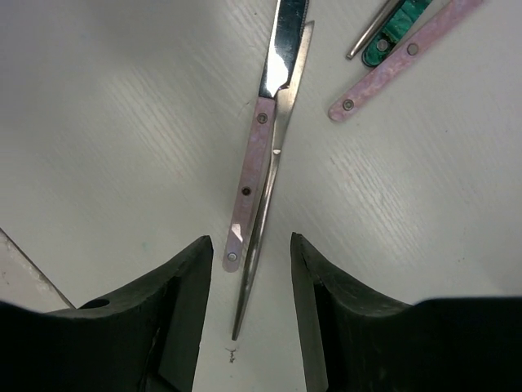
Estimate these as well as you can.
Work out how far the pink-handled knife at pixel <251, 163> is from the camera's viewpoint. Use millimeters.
The camera is 203 millimeters from the pink-handled knife at pixel <251, 163>.

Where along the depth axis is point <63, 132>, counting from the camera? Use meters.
About 0.205 meters.

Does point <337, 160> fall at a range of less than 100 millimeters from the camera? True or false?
false

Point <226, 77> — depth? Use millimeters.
195 millimeters.

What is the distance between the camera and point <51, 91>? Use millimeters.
199 millimeters.

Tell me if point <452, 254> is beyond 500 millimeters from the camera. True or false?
false

